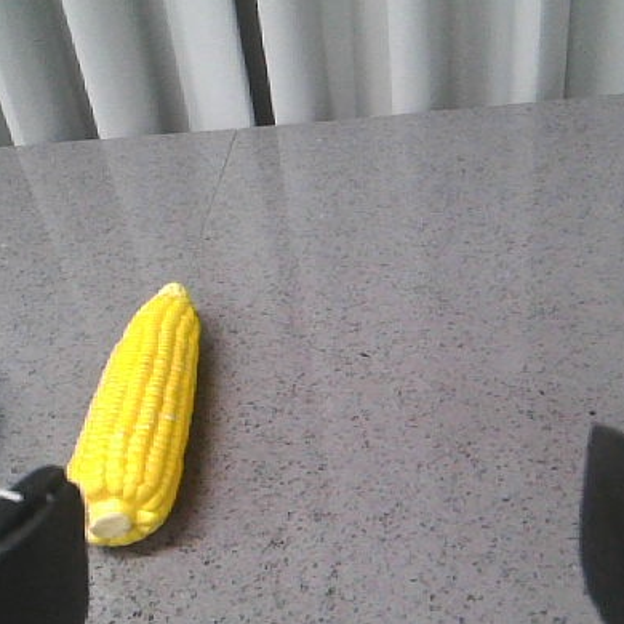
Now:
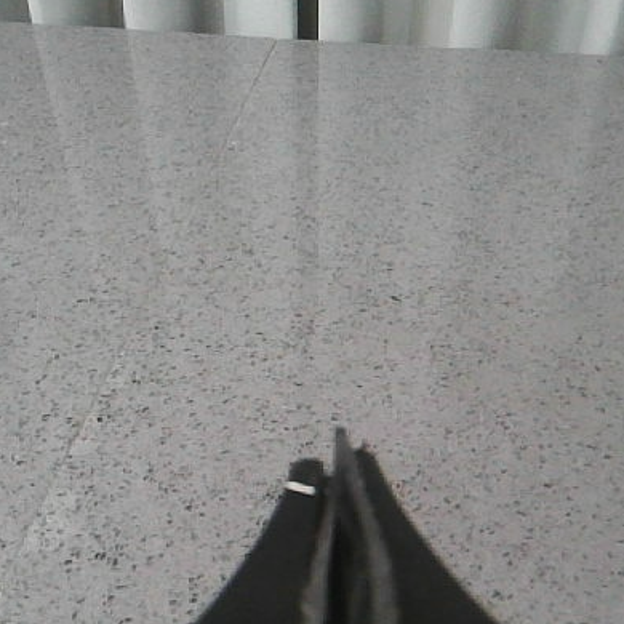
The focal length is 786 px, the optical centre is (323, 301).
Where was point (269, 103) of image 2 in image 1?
[236, 190]
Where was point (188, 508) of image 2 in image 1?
[206, 563]
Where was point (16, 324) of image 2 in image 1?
[40, 425]
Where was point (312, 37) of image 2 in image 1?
[269, 123]
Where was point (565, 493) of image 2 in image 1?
[521, 504]
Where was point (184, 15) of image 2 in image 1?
[152, 119]
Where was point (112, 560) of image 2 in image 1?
[148, 616]
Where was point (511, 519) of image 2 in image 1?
[477, 533]
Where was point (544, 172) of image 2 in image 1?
[485, 220]
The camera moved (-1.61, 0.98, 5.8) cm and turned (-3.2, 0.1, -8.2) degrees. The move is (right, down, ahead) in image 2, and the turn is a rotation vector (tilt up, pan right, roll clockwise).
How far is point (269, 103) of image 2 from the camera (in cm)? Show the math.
In image 1: (236, 190)
Lens distortion: small
Without the rotation = (236, 190) rotated by (3.2, -0.1, 8.2) degrees = (254, 133)
Disparity in y = 133 - 103 = 30 px
Pixels from centre = 133 - 301 = -168 px
Depth = (focal length * move down - pixels from centre * move ahead) / disparity = (786 * 0.98 - (-168) * 5.8) / 30 = (770.28 - (-974.4)) / 30 = 1744.68 / 30 = 58.2 cm
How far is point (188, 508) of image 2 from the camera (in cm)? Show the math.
In image 1: (206, 563)
Lens distortion: small
Without the rotation = (206, 563) rotated by (3.2, -0.1, 8.2) degrees = (174, 496)
Disparity in x = 174 - 188 = -14 px
Pixels from centre = 174 - 323 = -149 px
Depth = (focal length * move right - pixels from centre * move ahead) / disparity = (786 * (-1.61) - (-149) * 5.8) / (-14) = (-1265.46 - (-864.2)) / (-14) = -401.26 / (-14) = 28.7 cm
